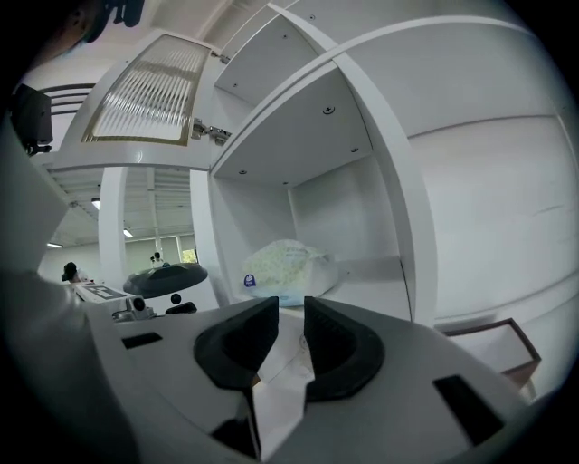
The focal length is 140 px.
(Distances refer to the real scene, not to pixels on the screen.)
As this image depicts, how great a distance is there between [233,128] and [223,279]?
36.4 centimetres

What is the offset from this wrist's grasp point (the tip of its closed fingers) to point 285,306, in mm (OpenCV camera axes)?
(0, 41, 51)

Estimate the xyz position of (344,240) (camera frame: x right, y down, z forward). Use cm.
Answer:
(13.2, 2.3, 32.8)

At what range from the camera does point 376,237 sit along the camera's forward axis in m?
0.277

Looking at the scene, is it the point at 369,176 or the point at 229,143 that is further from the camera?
the point at 369,176

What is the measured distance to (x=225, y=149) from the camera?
0.635ft

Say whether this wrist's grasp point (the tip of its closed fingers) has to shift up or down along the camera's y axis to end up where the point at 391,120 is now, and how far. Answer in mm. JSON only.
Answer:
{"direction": "up", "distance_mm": 127}

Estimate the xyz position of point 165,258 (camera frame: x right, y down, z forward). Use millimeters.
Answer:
(-4369, 953, 3700)

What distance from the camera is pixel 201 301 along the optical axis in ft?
2.080

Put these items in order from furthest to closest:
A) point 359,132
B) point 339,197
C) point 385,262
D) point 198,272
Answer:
point 198,272 → point 339,197 → point 385,262 → point 359,132

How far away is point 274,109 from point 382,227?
292 mm

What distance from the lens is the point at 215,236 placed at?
0.238 meters

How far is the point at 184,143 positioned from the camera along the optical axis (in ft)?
0.647

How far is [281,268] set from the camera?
171mm

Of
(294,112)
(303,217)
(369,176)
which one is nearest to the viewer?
(294,112)

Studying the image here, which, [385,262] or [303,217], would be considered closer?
[385,262]

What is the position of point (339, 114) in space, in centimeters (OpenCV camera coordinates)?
(6.3, -15.3, 14.1)

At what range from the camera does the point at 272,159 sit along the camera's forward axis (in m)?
0.229

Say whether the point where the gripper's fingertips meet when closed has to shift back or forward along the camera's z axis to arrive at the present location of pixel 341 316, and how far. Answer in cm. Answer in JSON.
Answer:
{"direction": "back", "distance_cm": 3.3}

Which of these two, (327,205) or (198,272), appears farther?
(198,272)

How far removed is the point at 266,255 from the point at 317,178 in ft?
0.861

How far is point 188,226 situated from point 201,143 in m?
4.957

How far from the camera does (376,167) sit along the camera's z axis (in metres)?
0.256

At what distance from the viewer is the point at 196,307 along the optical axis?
59.7 centimetres

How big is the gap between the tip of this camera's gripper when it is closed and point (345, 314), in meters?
0.052

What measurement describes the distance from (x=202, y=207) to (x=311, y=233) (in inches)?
41.19

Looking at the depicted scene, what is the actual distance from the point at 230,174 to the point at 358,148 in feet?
0.841
